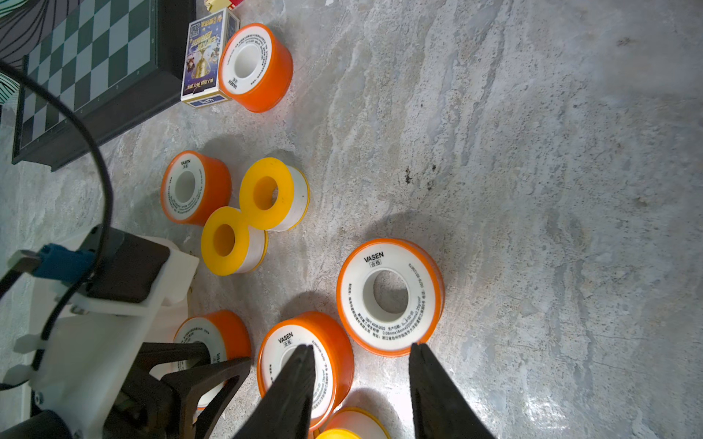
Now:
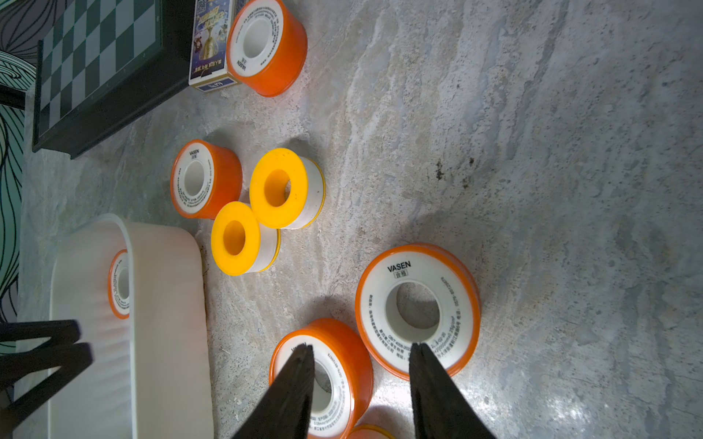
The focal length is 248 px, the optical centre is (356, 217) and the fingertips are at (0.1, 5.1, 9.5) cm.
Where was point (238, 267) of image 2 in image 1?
[227, 267]
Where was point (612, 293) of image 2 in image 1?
[545, 272]
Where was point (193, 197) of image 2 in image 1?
[184, 204]
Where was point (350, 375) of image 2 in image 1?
[333, 360]
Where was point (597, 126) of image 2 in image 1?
[529, 138]
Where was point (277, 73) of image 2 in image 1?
[266, 92]
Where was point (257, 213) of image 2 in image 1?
[247, 217]
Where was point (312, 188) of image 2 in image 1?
[297, 193]
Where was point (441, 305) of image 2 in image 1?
[409, 288]
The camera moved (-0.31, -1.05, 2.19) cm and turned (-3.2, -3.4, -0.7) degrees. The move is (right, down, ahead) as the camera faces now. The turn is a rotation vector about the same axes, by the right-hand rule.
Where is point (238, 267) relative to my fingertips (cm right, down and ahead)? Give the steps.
Same point in image 1: (227, 267)
Lens distortion: small
Without the rotation = (227, 267) rotated by (3.2, 3.4, 0.7) degrees = (246, 250)
Shift in y = 250 − 267 = -17 px
Pixels from centre = 250 − 217 = 33 px
Depth = (focal length × move down − pixels from centre × move ahead) / shift = (248 × (-1.05) − 33 × 2.19) / (-17) = (-260.4 − 72.27) / (-17) = -332.67 / (-17) = 19.6 cm
Right of the camera ≈ -9.3 cm
Down from the camera ≈ 3.7 cm
From the fingertips = (right, down, depth) − fingertips = (-9.3, 3.7, 19.6) − (0.1, 5.1, 9.5) = (-9.4, -1.4, 10.1) cm
If I closed now, would that point be between the fingertips? no
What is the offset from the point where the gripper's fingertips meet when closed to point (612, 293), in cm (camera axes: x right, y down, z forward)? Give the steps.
Same point in image 1: (545, 272)
Lens distortion: small
Without the rotation = (545, 272) rotated by (3.2, 3.4, 0.7) degrees = (566, 262)
Shift in x = 566 − 612 = -46 px
Pixels from centre = 566 − 356 = 210 px
Depth = (focal length × move right − pixels from centre × move ahead) / shift = (248 × (-0.31) − 210 × 2.19) / (-46) = (-76.88 − 459.9) / (-46) = -536.78 / (-46) = 11.7 cm
Right of the camera ≈ 12.1 cm
Down from the camera ≈ 3.4 cm
From the fingertips = (right, down, depth) − fingertips = (12.1, 3.4, 11.7) − (0.1, 5.1, 9.5) = (12.0, -1.7, 2.2) cm
If I closed now, would that point be between the fingertips? no
